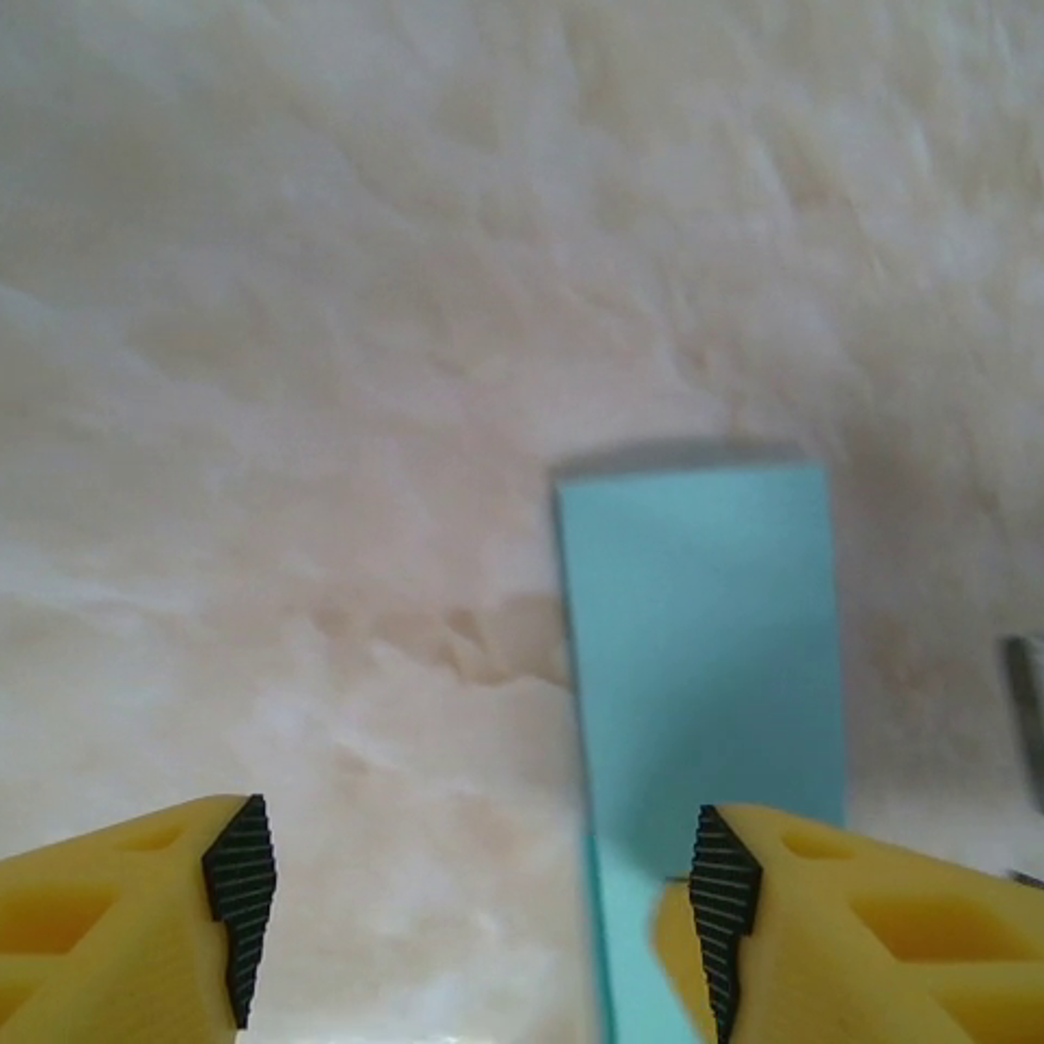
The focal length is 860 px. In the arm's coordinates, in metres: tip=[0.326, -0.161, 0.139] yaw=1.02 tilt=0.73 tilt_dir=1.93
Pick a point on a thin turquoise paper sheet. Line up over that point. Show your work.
Thin turquoise paper sheet: at (697, 566)
Going straight down, the gripper lands at: (230, 716)
Offset right in the image ~ 0.142 m
Offset up in the image ~ 0.039 m
Image right, in the arm's axes = (cos(yaw), sin(yaw)) = (cos(1.02), sin(1.02)) = (0.523, 0.852)
Image up, in the arm's axes = (-sin(yaw), cos(yaw)) = (-0.852, 0.523)
Move = offset right * image right + offset up * image up = 0.142 * (0.523, 0.852) + 0.039 * (-0.852, 0.523) = (0.041, 0.141) m
Goal = tip + move = (0.326, -0.161) + (0.041, 0.141) = (0.367, -0.020) m
Distance to move = sqrt(0.041**2 + 0.141**2) = 0.147 m
Already lined up (within 0.02 m)? 0.147 >= 0.02, so no
